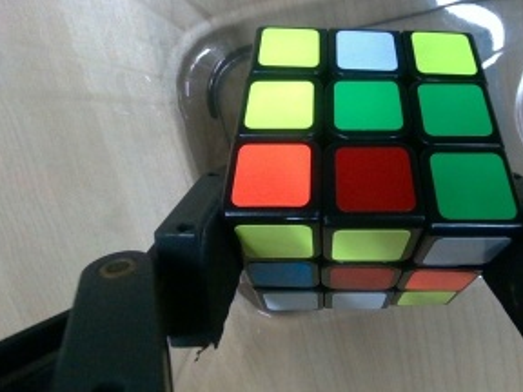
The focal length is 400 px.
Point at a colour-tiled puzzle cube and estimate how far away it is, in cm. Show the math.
Pixel: (371, 200)
Edges: (230, 171), (505, 161)
Size in pixels = sqrt((505 - 230)^2 + (171 - 161)^2) = 275 px
Actual size ≈ 5.8 cm
Distance = focal length * actual size / size in pixels = 400 * 5.8 / 275 = 8.4 cm
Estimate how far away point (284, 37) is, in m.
0.104
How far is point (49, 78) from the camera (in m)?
0.152
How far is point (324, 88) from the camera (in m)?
0.094
